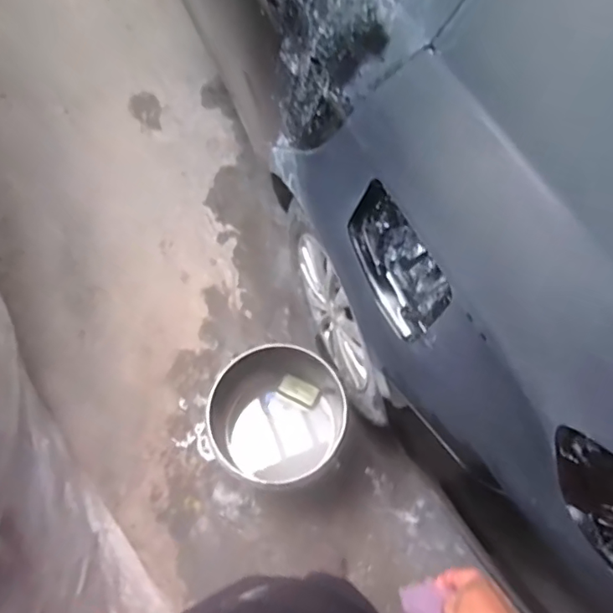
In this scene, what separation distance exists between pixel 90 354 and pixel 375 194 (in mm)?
1073

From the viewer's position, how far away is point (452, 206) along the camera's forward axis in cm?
67.8

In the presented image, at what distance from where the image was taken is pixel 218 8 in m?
1.428

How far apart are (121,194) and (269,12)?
1.103 meters

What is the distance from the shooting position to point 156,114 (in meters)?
2.003

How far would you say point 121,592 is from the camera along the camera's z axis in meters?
1.247

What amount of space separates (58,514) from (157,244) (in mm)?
860

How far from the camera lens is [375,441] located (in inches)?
53.94

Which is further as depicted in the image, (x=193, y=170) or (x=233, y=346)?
(x=193, y=170)

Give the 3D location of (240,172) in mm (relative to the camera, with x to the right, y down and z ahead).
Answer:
(-232, -472, 1797)

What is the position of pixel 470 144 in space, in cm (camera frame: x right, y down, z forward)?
(20.8, -20.5, 64.5)

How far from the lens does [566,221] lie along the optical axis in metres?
0.597

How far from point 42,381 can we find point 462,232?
49.46 inches

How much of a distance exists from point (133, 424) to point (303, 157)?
35.49 inches

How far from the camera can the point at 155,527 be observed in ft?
4.303

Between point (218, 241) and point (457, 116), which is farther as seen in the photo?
point (218, 241)

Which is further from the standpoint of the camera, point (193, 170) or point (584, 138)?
point (193, 170)

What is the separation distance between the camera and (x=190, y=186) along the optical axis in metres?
1.812

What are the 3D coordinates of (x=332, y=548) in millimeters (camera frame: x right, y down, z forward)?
(65, 618, 1301)

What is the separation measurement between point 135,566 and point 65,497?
247mm

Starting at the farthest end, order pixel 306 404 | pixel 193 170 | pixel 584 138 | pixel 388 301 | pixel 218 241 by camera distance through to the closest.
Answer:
1. pixel 193 170
2. pixel 218 241
3. pixel 306 404
4. pixel 388 301
5. pixel 584 138

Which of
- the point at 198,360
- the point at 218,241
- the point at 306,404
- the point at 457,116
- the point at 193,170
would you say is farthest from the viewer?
the point at 193,170

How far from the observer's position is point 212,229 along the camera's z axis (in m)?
1.697
